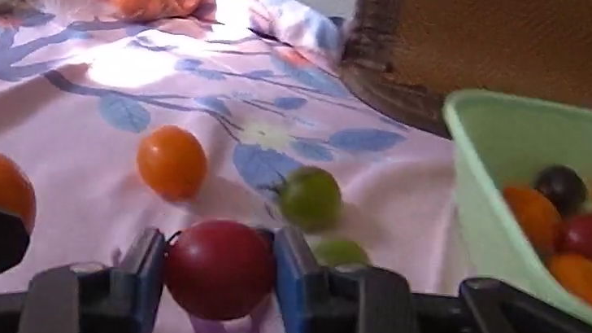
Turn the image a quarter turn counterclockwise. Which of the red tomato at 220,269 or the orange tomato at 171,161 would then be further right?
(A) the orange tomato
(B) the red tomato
B
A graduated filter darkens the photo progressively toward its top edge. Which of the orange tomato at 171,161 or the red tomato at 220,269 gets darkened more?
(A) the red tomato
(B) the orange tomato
B
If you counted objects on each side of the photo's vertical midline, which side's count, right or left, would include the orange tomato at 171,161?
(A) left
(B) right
A
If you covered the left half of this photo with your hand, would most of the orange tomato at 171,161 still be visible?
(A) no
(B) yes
A
